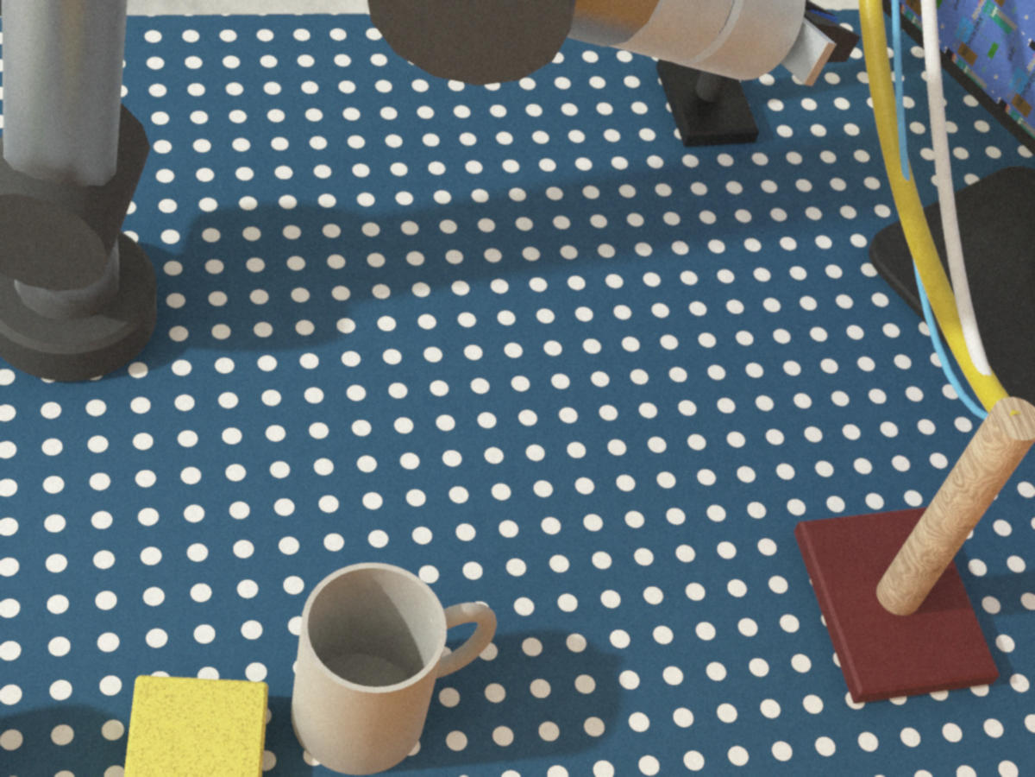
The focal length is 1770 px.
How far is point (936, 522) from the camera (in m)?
0.956
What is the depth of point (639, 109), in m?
1.257
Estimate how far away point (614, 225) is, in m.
1.189
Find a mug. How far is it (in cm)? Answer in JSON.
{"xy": [374, 649], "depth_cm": 96.8}
